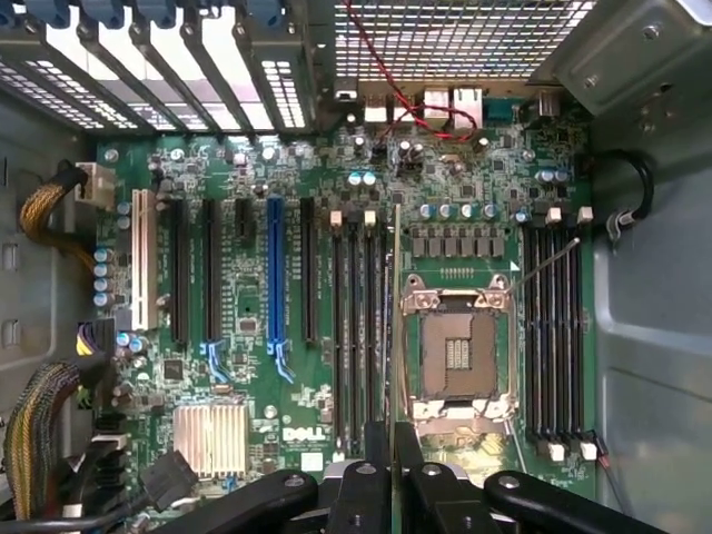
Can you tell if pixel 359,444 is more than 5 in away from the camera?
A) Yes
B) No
A
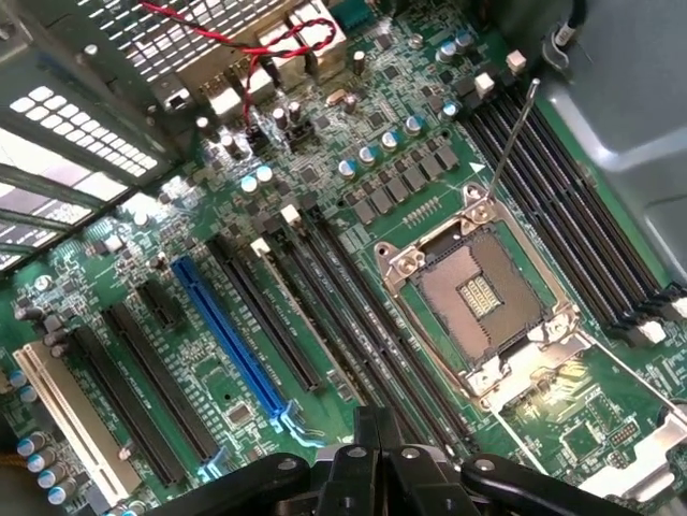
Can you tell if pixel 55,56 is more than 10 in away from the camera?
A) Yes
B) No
B
